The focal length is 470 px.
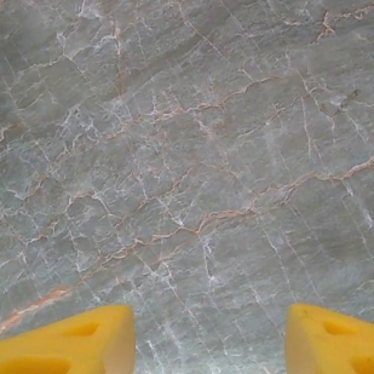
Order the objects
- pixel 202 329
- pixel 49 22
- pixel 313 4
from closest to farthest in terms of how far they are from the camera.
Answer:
1. pixel 313 4
2. pixel 202 329
3. pixel 49 22

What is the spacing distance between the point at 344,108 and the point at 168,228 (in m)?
0.103

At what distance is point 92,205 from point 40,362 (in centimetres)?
18.5

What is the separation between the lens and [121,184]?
0.250m

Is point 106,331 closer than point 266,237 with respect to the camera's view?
Yes

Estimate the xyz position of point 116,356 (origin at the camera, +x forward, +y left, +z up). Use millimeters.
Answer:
(81, 11, -28)

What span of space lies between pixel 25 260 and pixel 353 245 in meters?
0.176

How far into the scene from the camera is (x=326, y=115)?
213 mm

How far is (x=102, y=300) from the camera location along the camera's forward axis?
0.256m

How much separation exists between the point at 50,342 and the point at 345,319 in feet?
0.161

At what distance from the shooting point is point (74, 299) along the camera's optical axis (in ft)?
0.859

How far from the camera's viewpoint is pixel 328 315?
0.278 feet

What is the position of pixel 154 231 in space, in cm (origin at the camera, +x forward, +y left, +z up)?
(24.5, 1.6, -2.2)

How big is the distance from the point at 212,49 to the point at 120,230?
104 mm

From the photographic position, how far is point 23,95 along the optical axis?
0.269m

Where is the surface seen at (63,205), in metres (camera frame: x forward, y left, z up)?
(0.262, 0.067, -0.009)

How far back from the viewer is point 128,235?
0.249m

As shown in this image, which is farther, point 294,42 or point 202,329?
point 202,329

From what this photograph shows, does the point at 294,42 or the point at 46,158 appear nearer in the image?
the point at 294,42

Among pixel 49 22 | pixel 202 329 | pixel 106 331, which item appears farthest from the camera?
pixel 49 22

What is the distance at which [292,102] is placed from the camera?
218 mm

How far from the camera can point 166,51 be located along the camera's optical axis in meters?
0.239

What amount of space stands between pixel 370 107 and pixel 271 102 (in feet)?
0.148
